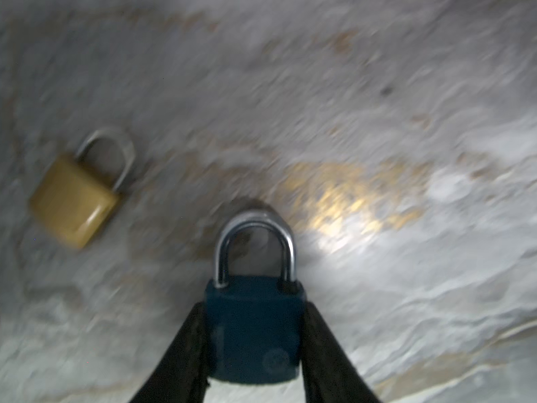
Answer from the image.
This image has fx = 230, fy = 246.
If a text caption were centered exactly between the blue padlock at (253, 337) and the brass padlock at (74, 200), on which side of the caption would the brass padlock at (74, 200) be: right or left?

left

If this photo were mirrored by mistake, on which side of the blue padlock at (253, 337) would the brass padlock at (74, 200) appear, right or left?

right

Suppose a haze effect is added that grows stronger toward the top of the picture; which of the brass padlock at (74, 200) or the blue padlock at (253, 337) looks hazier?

the brass padlock

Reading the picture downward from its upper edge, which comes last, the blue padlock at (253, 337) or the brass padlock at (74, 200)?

the blue padlock

